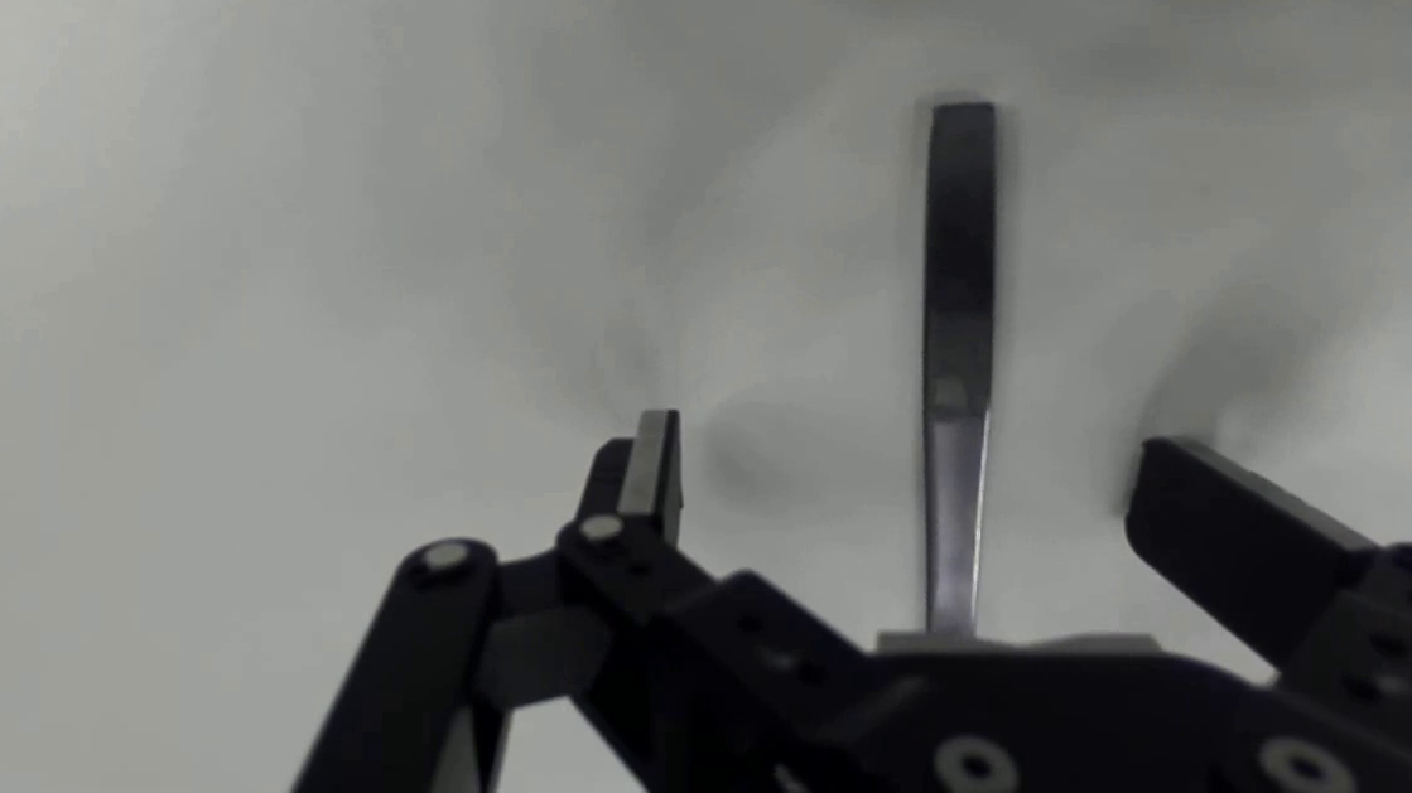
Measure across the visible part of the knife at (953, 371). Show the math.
Real size: about 1.2 cm
Edge pixels: (922, 371), (992, 372)
Size in pixels = sqrt((992 - 922)^2 + (372 - 371)^2) = 70 px
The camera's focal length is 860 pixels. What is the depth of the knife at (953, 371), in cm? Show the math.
Distance = focal length * real size / size in pixels = 860 * 1.2 / 70 = 14.7 cm
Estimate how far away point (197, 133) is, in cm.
16.2
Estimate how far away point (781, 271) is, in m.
0.150
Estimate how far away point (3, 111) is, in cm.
16.9
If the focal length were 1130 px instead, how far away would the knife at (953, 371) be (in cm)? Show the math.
Distance = focal length * real size / size in pixels = 1130 * 1.2 / 70 = 19.4 cm
